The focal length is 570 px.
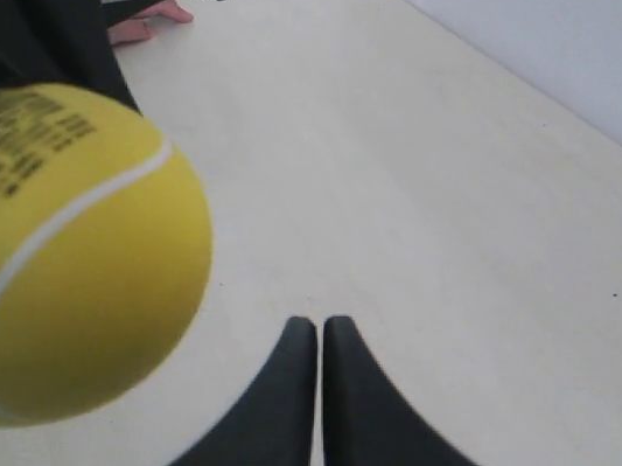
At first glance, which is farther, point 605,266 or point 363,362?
point 605,266

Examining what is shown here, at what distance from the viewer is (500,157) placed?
467 millimetres

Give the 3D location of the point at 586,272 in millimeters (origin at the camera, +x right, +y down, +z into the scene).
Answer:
(179, 26, 372)

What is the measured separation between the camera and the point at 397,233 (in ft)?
1.28

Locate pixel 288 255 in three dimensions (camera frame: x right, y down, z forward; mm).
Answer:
(-14, 14, 371)

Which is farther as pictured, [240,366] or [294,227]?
[294,227]

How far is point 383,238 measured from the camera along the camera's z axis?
1.269 ft

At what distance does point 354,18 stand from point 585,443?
542mm

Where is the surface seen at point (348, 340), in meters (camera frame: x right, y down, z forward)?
(0.007, 0.019, 0.104)

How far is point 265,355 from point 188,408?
47mm

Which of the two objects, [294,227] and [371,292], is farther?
[294,227]

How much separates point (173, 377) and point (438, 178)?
24.8 centimetres

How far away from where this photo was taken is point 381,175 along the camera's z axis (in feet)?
1.45

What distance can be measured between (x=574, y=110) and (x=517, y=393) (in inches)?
12.81

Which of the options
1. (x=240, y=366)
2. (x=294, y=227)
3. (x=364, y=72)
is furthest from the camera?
(x=364, y=72)

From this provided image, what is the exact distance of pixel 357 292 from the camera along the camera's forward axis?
0.35 meters

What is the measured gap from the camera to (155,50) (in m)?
0.59

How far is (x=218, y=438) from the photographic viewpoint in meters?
0.07

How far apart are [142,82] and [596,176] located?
40.5 cm

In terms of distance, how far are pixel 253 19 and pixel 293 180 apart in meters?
0.32

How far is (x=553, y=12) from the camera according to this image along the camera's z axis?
0.51 metres

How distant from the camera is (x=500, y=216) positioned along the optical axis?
0.41 metres

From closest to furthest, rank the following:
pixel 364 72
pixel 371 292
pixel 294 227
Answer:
1. pixel 371 292
2. pixel 294 227
3. pixel 364 72
